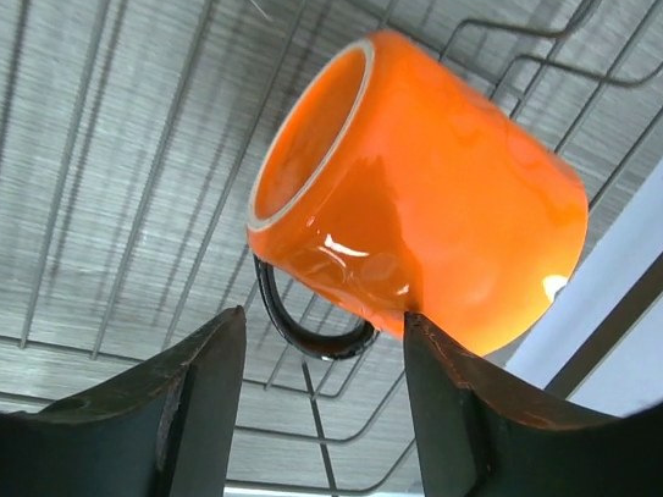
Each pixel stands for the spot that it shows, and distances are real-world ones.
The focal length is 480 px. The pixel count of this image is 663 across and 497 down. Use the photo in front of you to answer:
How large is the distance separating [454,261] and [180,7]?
140mm

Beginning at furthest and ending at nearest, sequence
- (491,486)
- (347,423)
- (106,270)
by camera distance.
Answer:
(347,423)
(106,270)
(491,486)

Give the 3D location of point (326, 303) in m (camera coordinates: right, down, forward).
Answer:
(-0.003, 0.031, 0.270)

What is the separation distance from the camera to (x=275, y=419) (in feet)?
1.031

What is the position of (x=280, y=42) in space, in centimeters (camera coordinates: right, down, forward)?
(-2.1, -8.5, 19.8)

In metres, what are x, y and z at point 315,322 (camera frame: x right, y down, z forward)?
(-0.009, 0.043, 0.275)

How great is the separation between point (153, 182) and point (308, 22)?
0.096m

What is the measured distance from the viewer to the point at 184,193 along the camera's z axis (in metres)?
0.222

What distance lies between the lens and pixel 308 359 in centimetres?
29.1

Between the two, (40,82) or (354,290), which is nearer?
(354,290)

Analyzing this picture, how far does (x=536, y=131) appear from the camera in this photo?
0.248 metres

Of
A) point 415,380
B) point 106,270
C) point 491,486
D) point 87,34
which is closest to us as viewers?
point 491,486

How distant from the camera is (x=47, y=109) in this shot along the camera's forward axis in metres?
0.191

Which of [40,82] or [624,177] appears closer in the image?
[40,82]

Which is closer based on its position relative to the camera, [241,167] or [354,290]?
[354,290]

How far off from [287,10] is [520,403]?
6.89 inches

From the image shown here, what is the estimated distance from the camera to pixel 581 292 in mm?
318

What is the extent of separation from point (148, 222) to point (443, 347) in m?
0.166

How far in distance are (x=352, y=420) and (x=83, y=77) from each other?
263mm

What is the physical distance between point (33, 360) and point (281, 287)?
13.6 cm

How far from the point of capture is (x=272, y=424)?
0.316 meters

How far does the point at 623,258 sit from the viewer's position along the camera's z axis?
1.018 ft

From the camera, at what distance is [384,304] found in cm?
15.0
